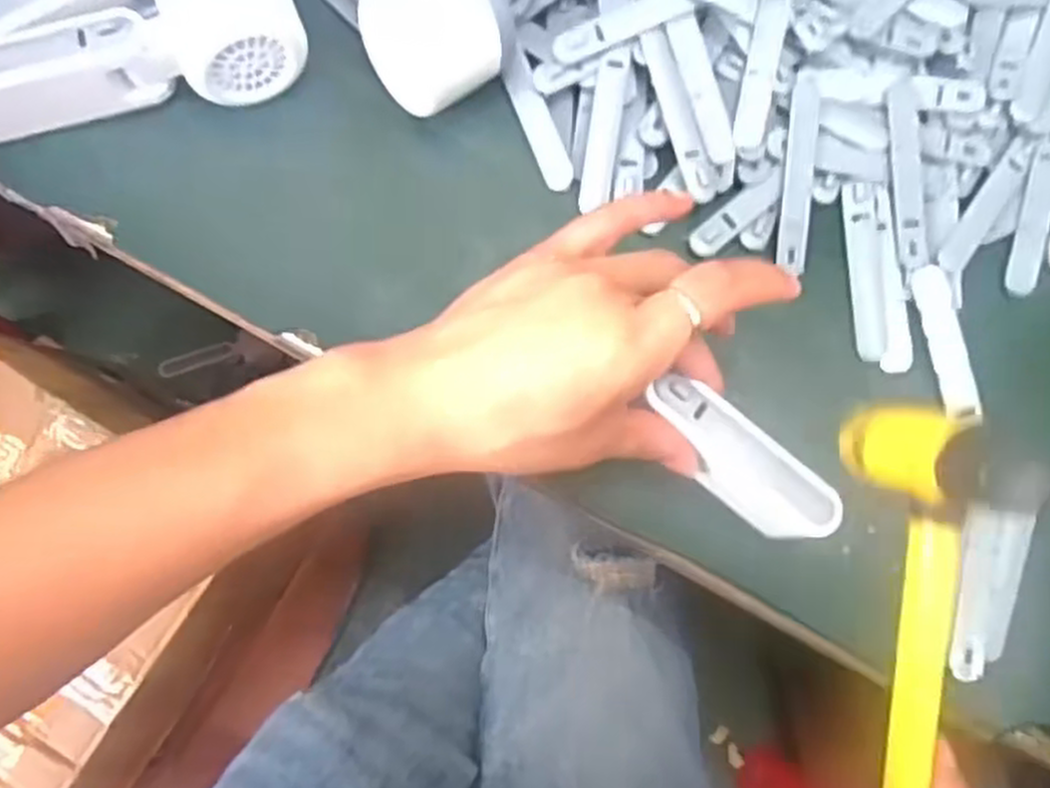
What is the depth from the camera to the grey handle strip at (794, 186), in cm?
39.6
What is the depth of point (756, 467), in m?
0.338
